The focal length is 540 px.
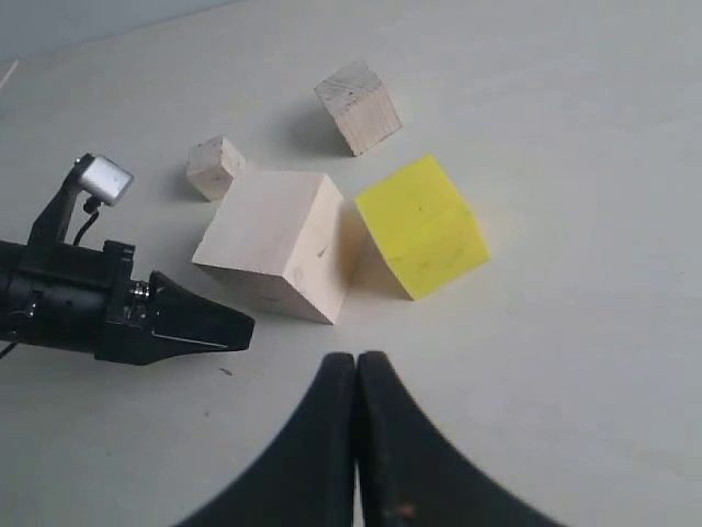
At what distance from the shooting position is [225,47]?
26.43 inches

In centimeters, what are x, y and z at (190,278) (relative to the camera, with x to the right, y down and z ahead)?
(-14.2, 3.1, 48.6)

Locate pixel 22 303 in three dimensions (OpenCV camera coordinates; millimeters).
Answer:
(-182, 34, 304)

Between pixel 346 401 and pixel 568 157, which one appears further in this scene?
pixel 568 157

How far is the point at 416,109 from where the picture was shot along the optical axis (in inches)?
18.89

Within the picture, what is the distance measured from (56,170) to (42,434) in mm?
347

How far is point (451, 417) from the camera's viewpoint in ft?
1.08

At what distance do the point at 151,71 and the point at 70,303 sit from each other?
0.49 meters

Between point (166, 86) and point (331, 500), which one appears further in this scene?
point (166, 86)

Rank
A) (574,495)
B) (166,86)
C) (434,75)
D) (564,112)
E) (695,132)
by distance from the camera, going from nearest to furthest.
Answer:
(574,495)
(695,132)
(564,112)
(434,75)
(166,86)

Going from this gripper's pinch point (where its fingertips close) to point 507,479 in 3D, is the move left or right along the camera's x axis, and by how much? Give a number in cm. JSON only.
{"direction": "right", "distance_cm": 8.6}

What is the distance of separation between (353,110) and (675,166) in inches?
9.18

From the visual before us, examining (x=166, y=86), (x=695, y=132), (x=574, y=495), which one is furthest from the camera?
(x=166, y=86)

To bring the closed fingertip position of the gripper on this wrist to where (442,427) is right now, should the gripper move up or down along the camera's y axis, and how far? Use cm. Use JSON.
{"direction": "down", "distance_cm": 7.8}

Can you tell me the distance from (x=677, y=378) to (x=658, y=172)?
138 millimetres

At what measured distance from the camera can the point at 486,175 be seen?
16.25 inches

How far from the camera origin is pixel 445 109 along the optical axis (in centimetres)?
46.6

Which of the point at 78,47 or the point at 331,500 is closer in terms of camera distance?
the point at 331,500

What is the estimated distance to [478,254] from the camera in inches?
14.26

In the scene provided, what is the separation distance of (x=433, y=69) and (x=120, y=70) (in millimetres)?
479

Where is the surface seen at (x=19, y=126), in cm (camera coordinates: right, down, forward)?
(-47.8, -16.9, 79.2)

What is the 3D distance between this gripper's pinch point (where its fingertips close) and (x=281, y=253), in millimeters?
231

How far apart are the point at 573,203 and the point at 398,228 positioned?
0.413 feet

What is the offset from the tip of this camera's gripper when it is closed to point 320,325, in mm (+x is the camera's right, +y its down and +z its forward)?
(-22, 28, 285)

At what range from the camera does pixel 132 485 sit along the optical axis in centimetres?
40.3

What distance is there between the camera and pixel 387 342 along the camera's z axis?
1.228ft

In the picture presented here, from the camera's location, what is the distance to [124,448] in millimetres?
423
